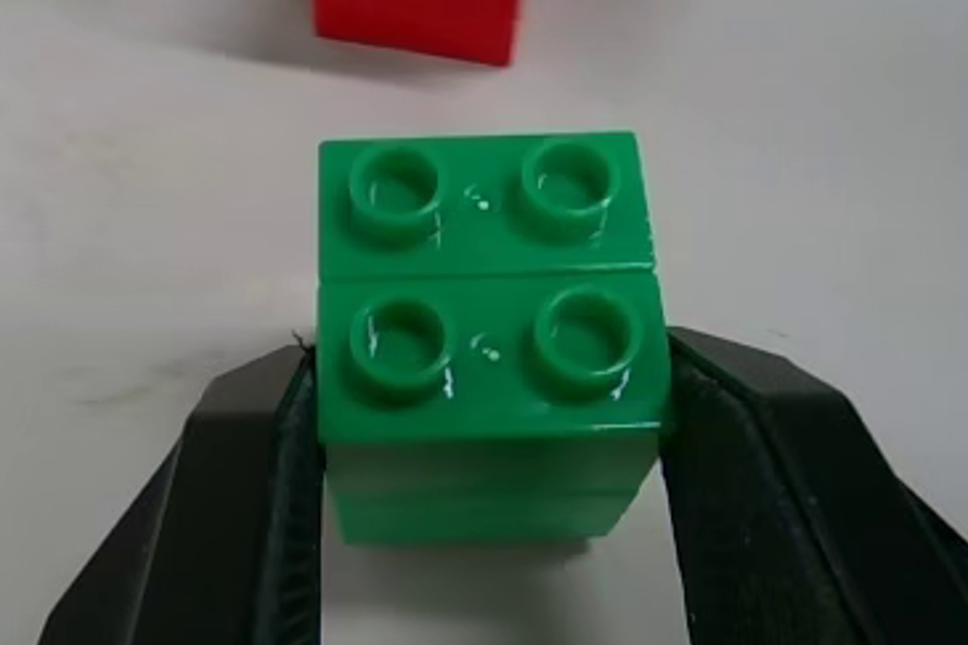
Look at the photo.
How far should the jaws open to grab the green cube?
A. 2 cm
B. 11 cm
C. 6 cm
D. 3 cm
Answer: D
